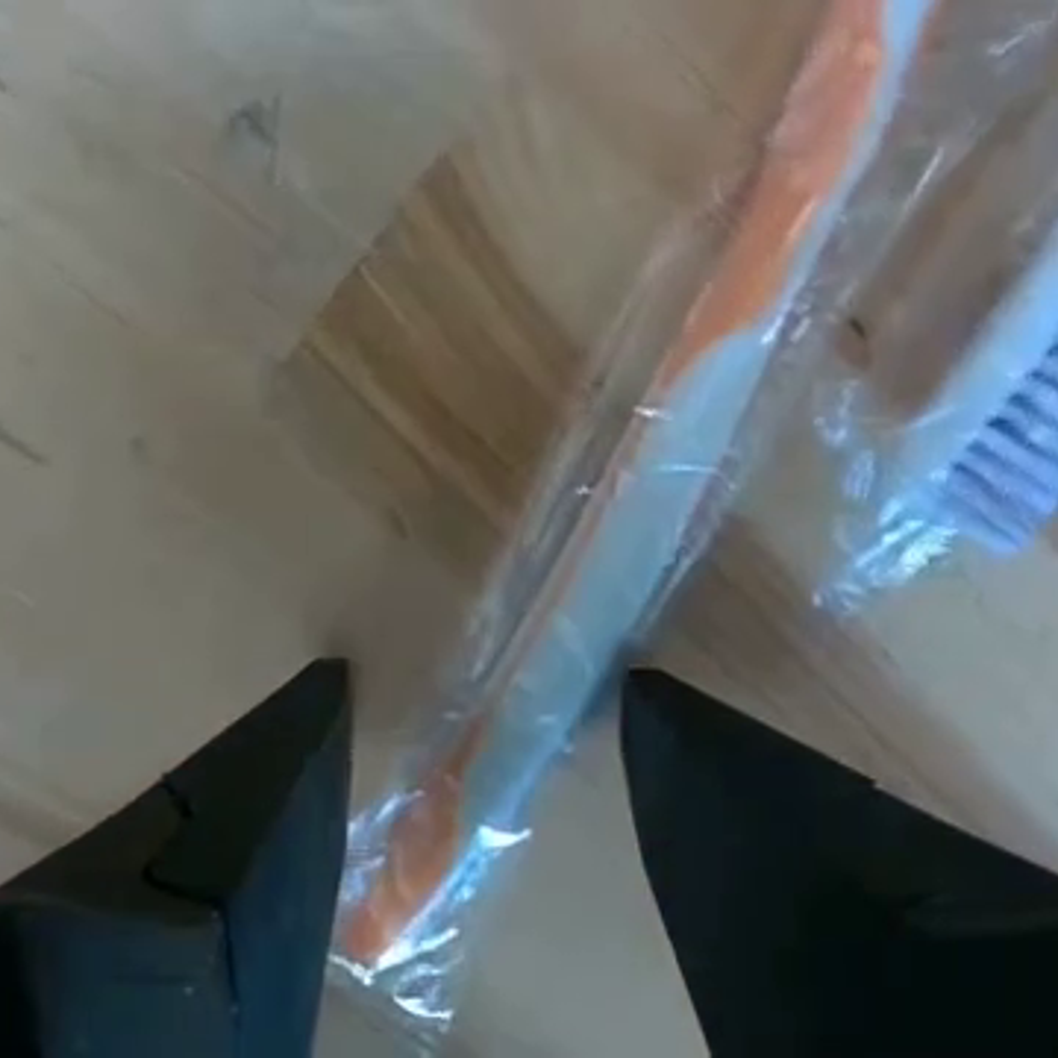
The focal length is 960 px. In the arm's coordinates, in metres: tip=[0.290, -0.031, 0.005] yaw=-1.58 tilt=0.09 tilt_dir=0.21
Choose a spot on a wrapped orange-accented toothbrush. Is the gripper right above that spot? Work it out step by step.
Wrapped orange-accented toothbrush: pixel (630, 559)
Where the gripper would land: (490, 703)
Error right in the image ≈ 0.015 m
Error up in the image ≈ 0.018 m
Image right, in the arm's axes = (cos(yaw), sin(yaw)) = (cos(-1.58), sin(-1.58)) = (-0.009, -1.000)
Image up, in the arm's axes = (-sin(yaw), cos(yaw)) = (1.000, -0.009)
Move = error right × image right + error up × image up = 0.015 × (-0.009, -1.000) + 0.018 × (1.000, -0.009) = (0.018, -0.015) m
Goal = tip + move = (0.290, -0.031) + (0.018, -0.015) = (0.308, -0.046) m
Distance to move = √(0.018² + (-0.015)²) = 0.023 m
Lined up (within 0.02 m)? 0.023 ≥ 0.02, so no
